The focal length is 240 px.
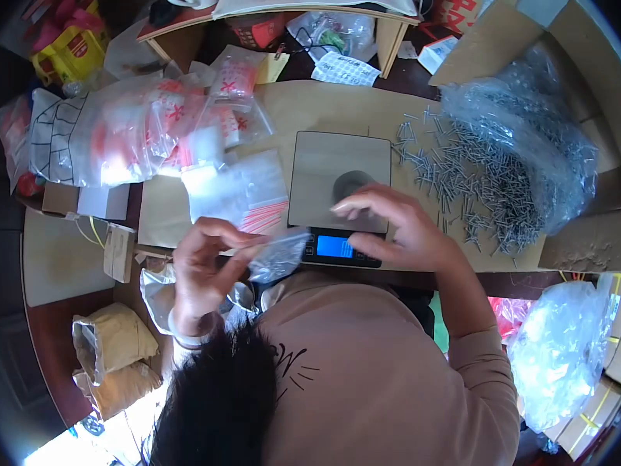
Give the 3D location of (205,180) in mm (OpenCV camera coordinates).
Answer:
(-194, -98, 403)

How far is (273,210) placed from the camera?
412mm

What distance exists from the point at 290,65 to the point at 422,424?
1.970 ft

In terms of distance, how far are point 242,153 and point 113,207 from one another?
318 millimetres

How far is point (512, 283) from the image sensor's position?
0.397m

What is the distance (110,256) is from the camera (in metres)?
0.552

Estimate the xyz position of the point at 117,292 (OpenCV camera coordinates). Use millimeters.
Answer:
(-1025, 319, 931)

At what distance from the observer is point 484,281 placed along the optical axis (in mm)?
413

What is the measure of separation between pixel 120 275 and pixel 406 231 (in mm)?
768

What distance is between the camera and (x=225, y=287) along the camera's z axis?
0.212 meters

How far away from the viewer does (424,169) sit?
39.9 cm

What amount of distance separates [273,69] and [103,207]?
18.55 inches

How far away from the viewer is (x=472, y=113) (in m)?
0.368

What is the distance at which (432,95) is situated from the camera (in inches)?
15.98

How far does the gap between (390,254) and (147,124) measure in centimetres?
41.3

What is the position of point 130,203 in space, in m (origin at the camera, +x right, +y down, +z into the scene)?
(-0.415, -0.067, 0.434)

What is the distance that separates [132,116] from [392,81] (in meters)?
0.511

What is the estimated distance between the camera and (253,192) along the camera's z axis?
1.347 ft
